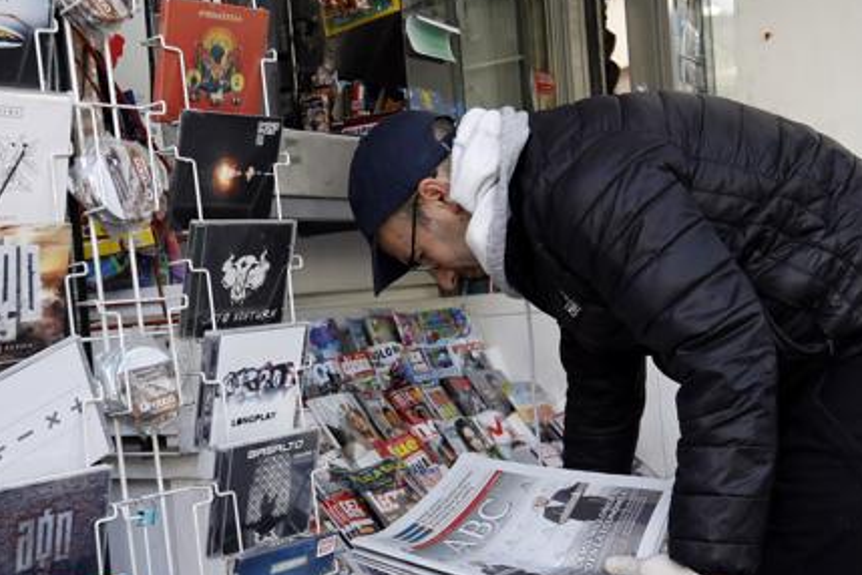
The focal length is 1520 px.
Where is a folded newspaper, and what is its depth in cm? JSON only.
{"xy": [525, 541], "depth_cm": 192.1}
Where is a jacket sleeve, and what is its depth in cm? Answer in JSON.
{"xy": [686, 342], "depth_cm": 170.5}
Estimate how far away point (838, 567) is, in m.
1.861
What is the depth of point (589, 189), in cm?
174.2
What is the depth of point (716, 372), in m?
1.700
